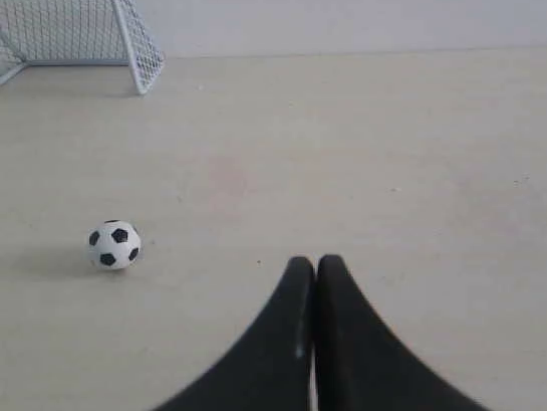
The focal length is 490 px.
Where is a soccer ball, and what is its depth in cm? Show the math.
Location: (114, 242)
Edge pixels: (114, 220), (114, 269)
Apparent span = 269 - 220 = 49 px
Actual span ~ 3.5 cm
Distance from the camera = focal length * actual span / apparent span = 490 * 3.5 / 49 = 35.0 cm
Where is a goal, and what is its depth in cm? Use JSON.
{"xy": [52, 26], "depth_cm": 59.3}
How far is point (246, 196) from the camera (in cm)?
42.8
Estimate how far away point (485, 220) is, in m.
0.40
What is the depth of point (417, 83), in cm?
58.9
